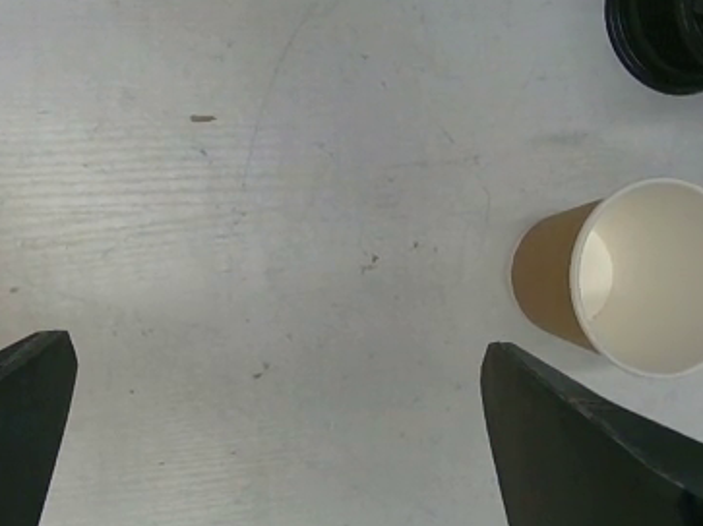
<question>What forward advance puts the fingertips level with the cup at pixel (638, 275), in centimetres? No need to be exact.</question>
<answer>Roughly 18 centimetres.</answer>
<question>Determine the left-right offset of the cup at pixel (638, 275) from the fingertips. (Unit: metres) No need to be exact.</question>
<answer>Something like 0.19 metres right.</answer>
